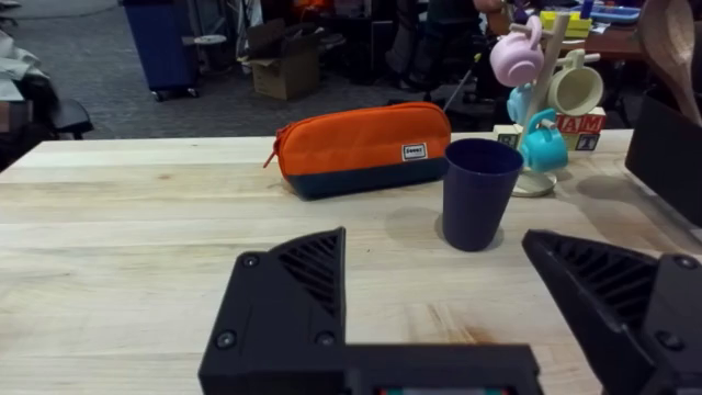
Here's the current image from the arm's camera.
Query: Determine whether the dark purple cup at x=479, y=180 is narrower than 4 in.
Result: Yep.
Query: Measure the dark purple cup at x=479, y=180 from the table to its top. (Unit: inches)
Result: Around 4.1 in.
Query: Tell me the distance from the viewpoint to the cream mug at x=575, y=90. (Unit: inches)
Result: Around 18.7 in.
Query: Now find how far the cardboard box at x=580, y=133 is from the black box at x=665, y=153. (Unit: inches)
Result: Around 6.6 in.
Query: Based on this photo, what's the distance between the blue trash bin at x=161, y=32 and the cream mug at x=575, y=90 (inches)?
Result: Around 116.3 in.
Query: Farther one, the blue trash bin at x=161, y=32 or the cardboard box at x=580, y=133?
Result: The blue trash bin.
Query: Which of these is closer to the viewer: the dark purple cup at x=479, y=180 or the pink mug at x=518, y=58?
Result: The dark purple cup.
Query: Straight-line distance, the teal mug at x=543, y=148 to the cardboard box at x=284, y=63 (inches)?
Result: Around 106.0 in.
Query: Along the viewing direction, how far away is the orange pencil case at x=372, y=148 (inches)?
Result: Around 19.9 in.
